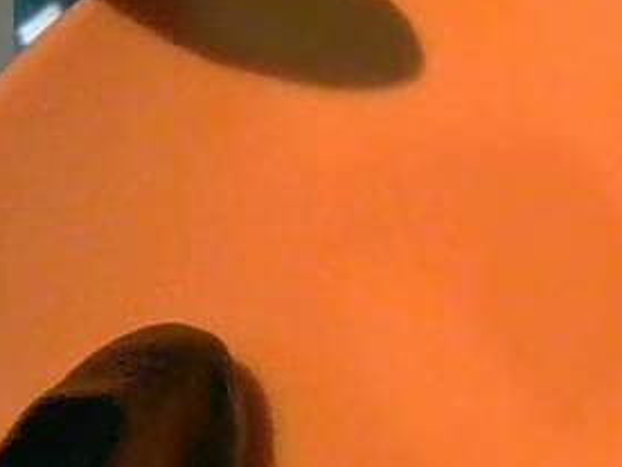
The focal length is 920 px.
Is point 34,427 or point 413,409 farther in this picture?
point 413,409

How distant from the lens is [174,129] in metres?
0.125

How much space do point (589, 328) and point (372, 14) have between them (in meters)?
0.058

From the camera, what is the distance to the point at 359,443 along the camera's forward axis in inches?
4.25

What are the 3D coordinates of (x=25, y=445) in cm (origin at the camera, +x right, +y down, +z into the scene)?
(-2.2, 1.6, 7.3)

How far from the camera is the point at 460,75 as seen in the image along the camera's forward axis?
0.143m

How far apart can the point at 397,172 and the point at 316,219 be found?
1.6 centimetres

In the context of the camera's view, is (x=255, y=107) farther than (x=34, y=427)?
Yes

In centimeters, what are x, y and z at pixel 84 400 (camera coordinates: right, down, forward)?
(-1.8, 1.4, 7.8)

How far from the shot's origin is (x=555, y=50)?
0.497ft

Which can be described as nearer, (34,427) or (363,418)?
(34,427)

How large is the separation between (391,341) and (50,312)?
0.041 metres

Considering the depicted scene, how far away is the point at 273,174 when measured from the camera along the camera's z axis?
0.126 meters

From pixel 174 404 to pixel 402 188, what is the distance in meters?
0.057

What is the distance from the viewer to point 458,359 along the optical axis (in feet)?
0.385

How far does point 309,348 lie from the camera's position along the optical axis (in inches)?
4.48

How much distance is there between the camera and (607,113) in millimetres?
149

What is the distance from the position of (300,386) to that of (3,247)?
0.037 m

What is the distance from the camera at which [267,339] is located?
0.113 meters

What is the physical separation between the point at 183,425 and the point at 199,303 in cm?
2.9

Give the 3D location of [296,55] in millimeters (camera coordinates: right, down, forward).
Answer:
(-2, -26, 135)
